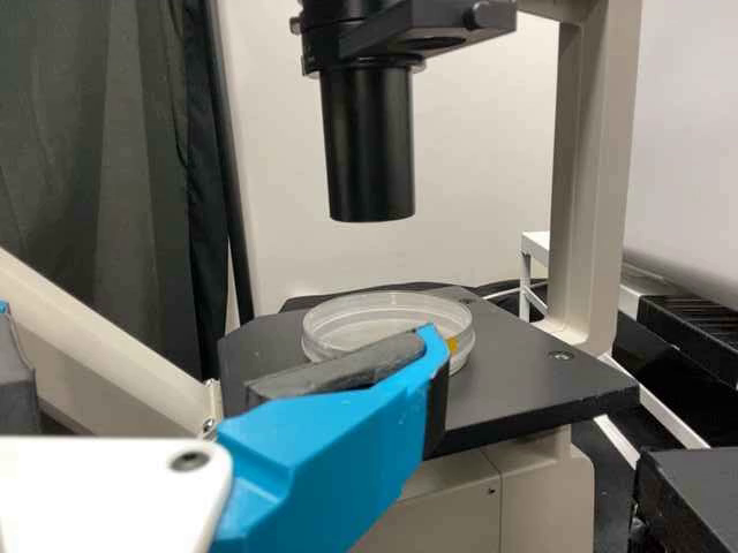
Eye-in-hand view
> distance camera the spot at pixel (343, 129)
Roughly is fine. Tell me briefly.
Depth: 0.24 metres.
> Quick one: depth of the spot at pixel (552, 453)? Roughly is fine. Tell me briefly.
Looks like 0.28 metres.
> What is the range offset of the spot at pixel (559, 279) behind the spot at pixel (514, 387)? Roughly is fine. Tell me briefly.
That's about 0.08 metres.
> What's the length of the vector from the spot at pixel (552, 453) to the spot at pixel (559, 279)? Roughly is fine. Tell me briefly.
Estimated: 0.11 metres.
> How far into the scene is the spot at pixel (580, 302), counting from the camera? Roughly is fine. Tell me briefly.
Approximately 0.31 metres.
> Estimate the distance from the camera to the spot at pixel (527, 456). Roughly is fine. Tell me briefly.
I'd say 0.27 metres.
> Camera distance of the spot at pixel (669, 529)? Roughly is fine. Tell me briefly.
Somewhere near 0.20 metres.
